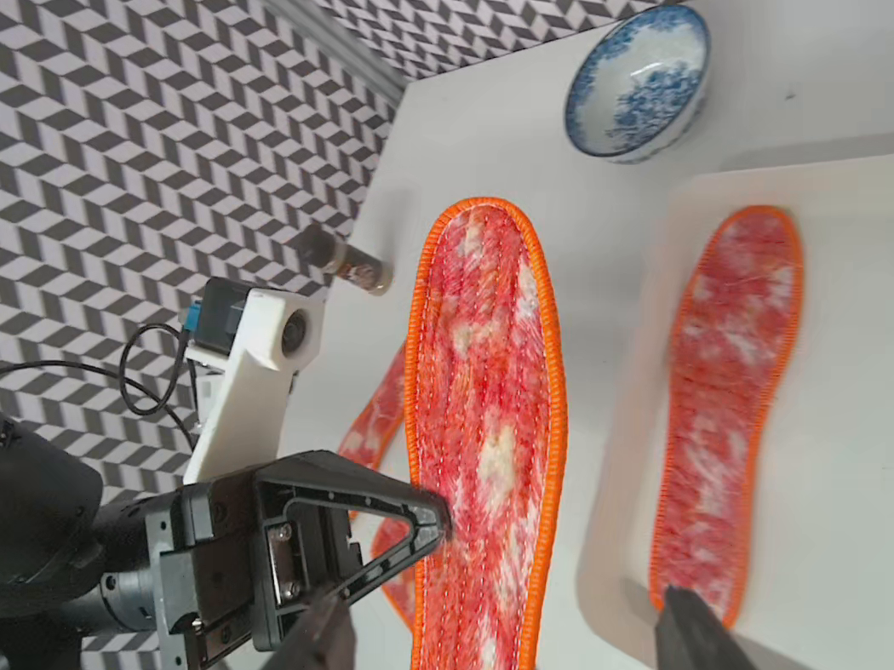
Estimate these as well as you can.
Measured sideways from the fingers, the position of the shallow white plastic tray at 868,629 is 19 centimetres right.
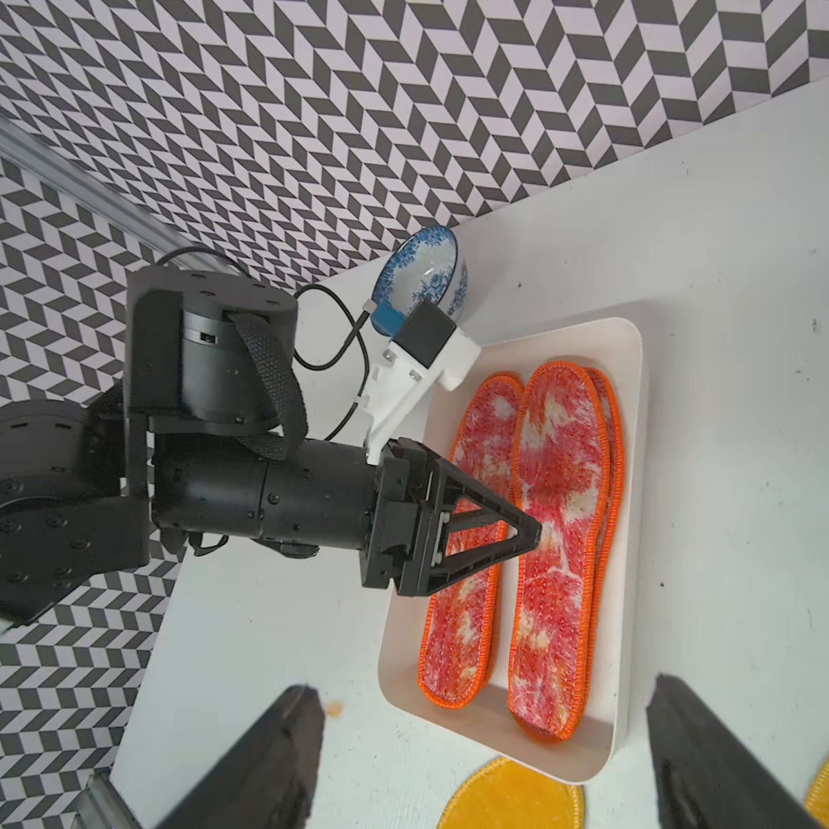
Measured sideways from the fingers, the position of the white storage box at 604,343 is 11 centimetres right.
